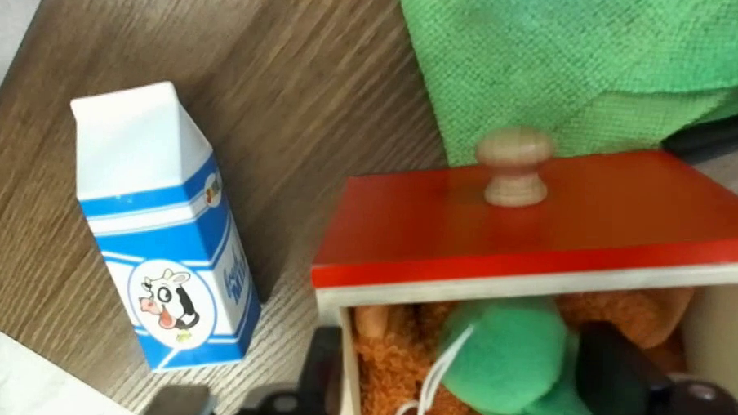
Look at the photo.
Which way does the round wooden knob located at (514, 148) slide in the picture if it's pulled away from the animal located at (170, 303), left or right?
=> right
Which way would you flick the round wooden knob, left or right from the camera's view, to shrink its gap to the animal?
=> left
Scanning this photo from top to bottom, which of the round wooden knob or the animal do you reach last?
=> the animal
